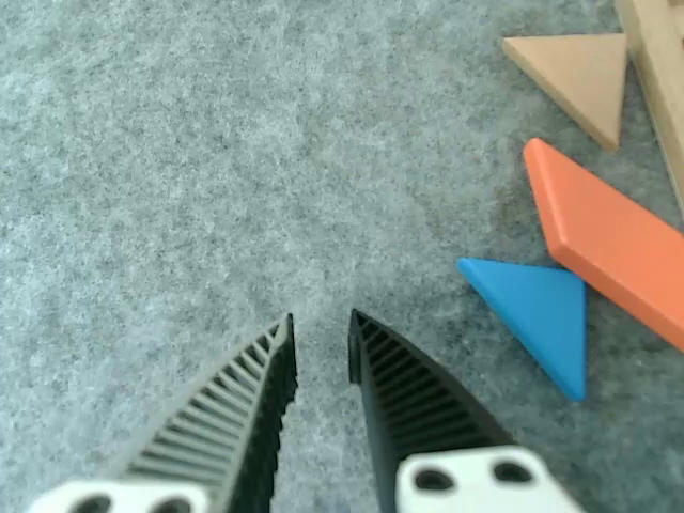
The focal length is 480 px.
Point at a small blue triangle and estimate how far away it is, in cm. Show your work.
Pixel: (539, 320)
Endpoints: (515, 334), (580, 279)
Span in pixels = √((580 − 515)² + (334 − 279)²) = 85 px
True span ≈ 2.2 cm
Depth = focal length × true span / span in pixels = 480 × 2.2 / 85 = 12.4 cm
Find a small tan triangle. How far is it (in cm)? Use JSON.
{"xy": [577, 70], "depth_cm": 13.3}
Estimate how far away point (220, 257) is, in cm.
13.9
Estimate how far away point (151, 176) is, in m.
0.145
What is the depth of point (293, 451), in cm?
12.9
